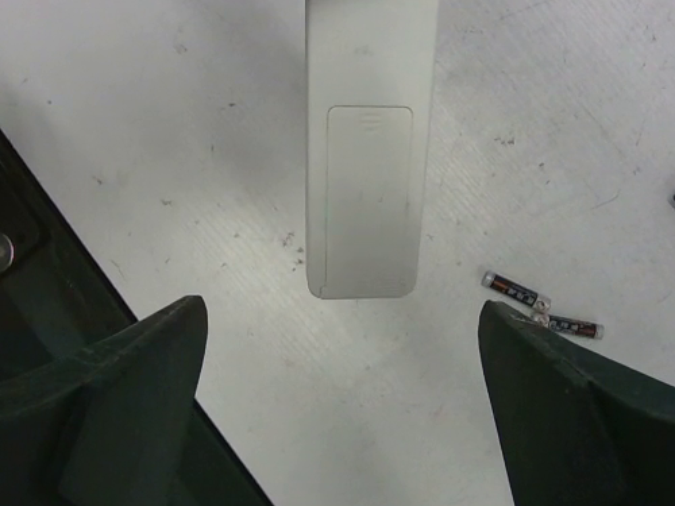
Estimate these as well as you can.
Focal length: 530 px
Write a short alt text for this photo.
A pale remote control lies face down between two dark gripper fingers on a marked, light-coloured surface.

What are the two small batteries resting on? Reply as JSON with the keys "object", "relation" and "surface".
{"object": "two small batteries", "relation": "on", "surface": "scuffed pale surface"}

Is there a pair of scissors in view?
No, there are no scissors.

Please tell me the depth of the remote control located at 367,151 as seen from the camera.
150 mm

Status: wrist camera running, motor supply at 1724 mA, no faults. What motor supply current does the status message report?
The status message reports a motor supply current of 1724 mA.

